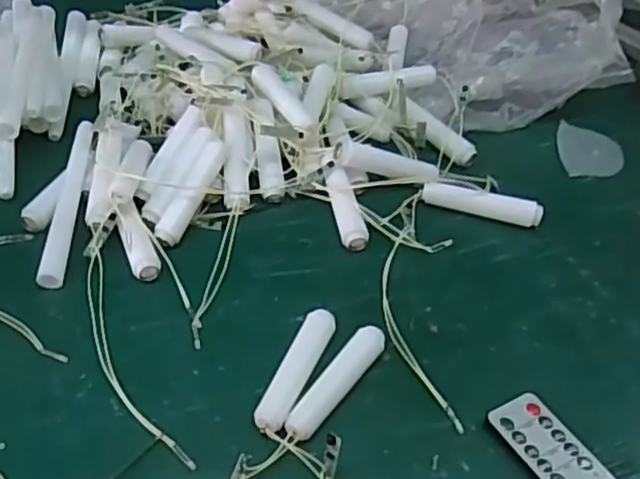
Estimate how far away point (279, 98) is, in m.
0.55
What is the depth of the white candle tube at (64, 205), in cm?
50.2
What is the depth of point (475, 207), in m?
0.53
